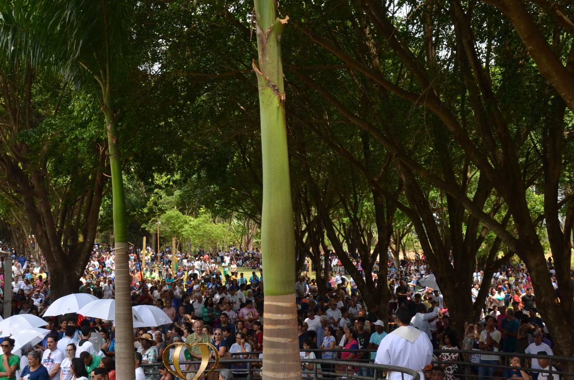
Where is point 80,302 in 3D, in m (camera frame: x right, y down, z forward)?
(-4.85, 2.64, 16.18)

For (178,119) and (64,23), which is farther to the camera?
(178,119)

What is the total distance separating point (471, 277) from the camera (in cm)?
1694

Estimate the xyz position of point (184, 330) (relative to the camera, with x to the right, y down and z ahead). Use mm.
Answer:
(-2491, 3394, 16762)

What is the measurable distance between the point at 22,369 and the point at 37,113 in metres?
12.2

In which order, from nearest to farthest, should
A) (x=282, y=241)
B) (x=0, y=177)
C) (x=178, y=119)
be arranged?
(x=282, y=241) < (x=178, y=119) < (x=0, y=177)

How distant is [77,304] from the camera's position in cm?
1560

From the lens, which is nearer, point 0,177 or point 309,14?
point 309,14

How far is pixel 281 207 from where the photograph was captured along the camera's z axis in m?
5.34

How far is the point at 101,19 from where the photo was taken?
385 inches

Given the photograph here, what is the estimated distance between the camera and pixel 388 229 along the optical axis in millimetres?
20767

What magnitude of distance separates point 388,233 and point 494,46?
8.99 meters

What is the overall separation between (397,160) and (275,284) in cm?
896

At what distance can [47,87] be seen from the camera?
19.4m

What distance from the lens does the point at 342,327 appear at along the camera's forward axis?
55.1 feet

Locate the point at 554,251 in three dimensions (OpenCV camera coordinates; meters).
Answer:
(4.60, 1.05, 12.04)

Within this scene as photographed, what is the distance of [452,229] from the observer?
16748 millimetres

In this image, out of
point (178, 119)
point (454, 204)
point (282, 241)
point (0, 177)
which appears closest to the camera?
point (282, 241)

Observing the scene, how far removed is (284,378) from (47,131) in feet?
47.7

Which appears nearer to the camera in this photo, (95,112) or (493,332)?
(95,112)

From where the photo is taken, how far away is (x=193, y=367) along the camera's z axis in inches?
352

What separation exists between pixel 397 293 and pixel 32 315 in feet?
51.7

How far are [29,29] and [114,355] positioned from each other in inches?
205
